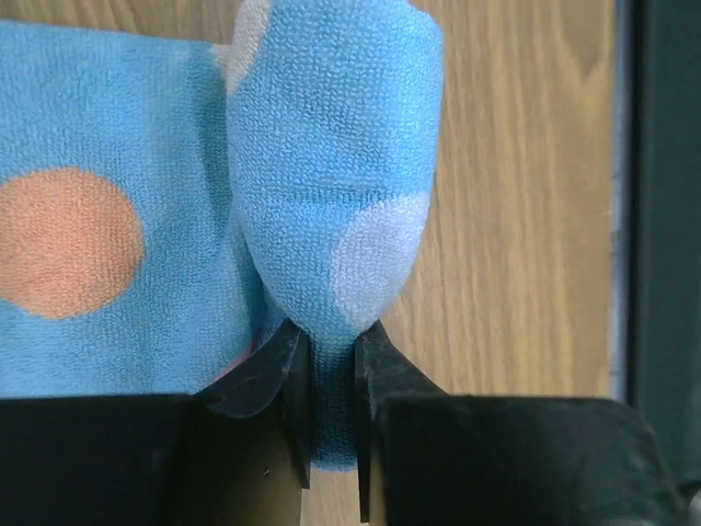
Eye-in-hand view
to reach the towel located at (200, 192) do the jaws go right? Nope
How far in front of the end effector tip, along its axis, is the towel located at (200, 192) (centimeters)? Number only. 2.2
